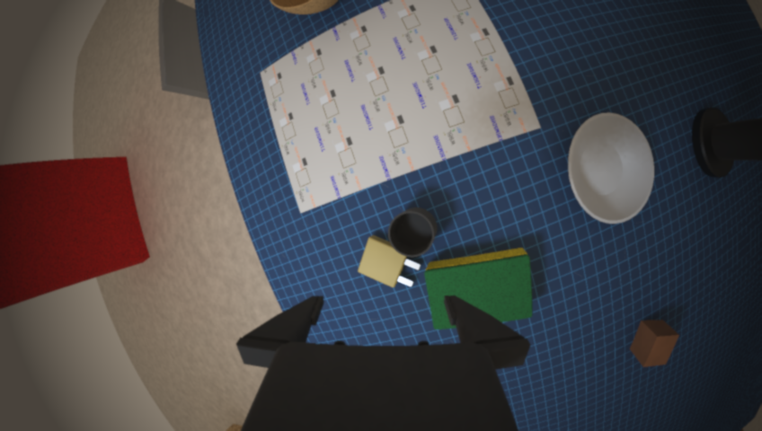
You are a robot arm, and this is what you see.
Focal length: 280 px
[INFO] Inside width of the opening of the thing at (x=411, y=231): 4.2 cm
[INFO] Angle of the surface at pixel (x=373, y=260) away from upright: 90°
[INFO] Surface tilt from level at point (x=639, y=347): 90°
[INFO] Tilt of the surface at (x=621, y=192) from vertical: 51°
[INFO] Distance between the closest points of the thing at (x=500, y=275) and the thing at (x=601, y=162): 7.2 cm
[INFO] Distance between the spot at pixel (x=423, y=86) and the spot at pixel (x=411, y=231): 15.8 cm
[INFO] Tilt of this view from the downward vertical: 19°
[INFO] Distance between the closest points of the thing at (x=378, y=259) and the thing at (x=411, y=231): 0.4 cm
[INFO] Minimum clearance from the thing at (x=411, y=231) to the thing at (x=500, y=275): 1.8 cm
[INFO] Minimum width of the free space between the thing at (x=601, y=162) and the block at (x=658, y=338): 15.6 cm
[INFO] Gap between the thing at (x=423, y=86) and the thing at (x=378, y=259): 5.3 cm
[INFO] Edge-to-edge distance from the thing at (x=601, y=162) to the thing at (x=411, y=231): 14.1 cm
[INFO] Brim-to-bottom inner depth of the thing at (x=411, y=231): 2.8 cm
